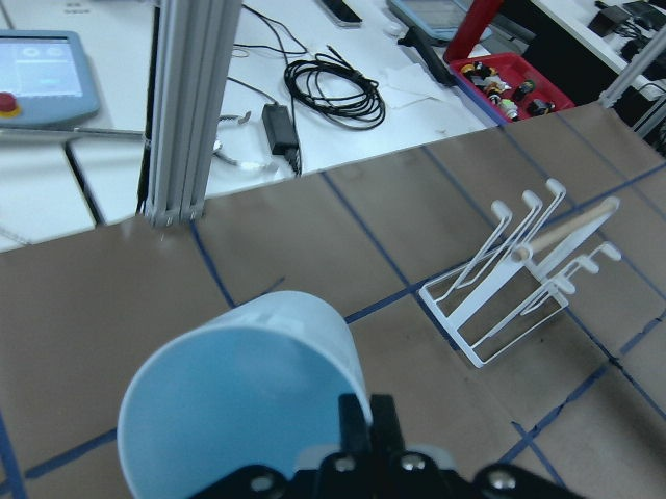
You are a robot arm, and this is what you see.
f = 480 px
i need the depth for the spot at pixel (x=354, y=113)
Its depth is about 1.008 meters.
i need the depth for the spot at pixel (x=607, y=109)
Its depth is about 1.277 meters.
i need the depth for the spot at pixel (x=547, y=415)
Its depth is about 0.628 meters.
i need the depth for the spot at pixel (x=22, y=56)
Its depth is about 0.764 meters.
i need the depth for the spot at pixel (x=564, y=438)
Its depth is about 0.615 meters.
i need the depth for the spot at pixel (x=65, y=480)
Its depth is about 0.416 meters.
